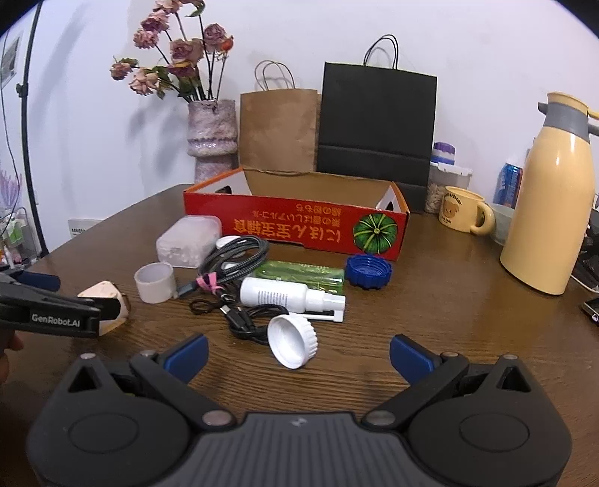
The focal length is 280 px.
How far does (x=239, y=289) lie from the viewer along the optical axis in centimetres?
27.9

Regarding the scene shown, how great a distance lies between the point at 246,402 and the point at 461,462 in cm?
16.8

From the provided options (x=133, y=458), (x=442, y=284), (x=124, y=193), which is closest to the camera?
(x=133, y=458)

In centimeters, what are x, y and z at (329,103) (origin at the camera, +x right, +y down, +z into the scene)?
(6.4, -37.2, 53.7)

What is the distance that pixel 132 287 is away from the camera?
295mm

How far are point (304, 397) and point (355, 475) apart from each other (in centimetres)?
15.7

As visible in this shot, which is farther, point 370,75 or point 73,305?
point 370,75

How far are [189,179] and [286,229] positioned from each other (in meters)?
0.584

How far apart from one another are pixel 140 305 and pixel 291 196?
16.58 inches

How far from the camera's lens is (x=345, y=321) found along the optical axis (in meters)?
0.264

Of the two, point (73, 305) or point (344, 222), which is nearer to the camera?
point (73, 305)

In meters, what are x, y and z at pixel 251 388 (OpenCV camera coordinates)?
(-0.037, 0.087, 0.191)

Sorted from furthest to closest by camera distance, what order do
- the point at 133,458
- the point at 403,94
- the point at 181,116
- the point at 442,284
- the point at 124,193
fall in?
1. the point at 124,193
2. the point at 181,116
3. the point at 403,94
4. the point at 442,284
5. the point at 133,458

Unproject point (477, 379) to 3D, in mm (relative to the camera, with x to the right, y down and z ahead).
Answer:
(60, 37, 75)

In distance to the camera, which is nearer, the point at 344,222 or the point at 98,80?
the point at 344,222

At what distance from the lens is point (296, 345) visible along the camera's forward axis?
20.8 centimetres

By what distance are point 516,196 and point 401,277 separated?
1.818ft

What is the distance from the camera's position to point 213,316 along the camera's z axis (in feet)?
0.851

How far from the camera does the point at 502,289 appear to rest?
32.5cm

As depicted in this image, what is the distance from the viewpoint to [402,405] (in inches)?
2.41

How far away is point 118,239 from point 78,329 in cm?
33.8

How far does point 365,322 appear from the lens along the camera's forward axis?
10.41 inches

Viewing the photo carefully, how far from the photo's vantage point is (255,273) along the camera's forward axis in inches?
11.11
